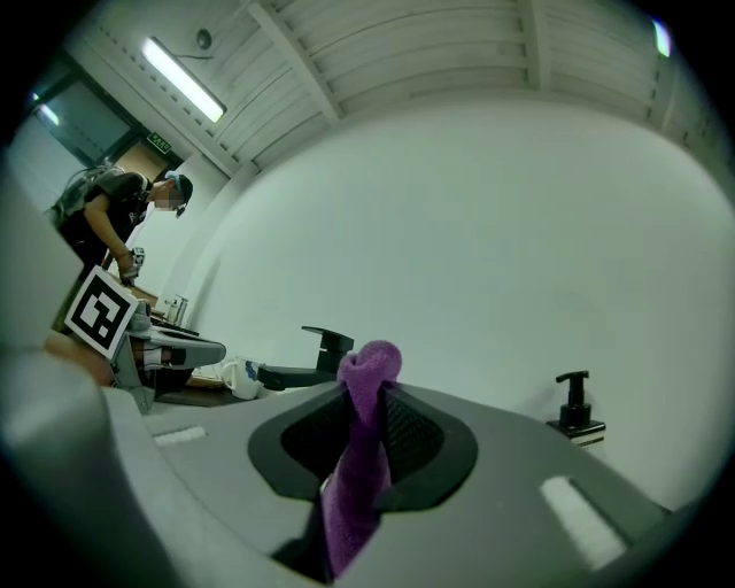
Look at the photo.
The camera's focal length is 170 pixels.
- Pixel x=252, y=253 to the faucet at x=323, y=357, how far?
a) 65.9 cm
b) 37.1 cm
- a)
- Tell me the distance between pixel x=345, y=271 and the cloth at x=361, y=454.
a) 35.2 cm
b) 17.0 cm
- a)
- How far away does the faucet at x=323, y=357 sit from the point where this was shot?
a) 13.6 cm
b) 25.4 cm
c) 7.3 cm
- b)
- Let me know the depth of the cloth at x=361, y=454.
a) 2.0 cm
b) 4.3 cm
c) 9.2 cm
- c)
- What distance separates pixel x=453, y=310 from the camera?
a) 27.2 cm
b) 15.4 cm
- a)
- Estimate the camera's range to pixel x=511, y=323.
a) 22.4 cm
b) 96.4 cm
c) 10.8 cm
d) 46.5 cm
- a)
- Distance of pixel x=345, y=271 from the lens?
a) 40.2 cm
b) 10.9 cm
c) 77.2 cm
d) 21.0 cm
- a)
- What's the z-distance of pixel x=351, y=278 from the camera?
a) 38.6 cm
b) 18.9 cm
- a)
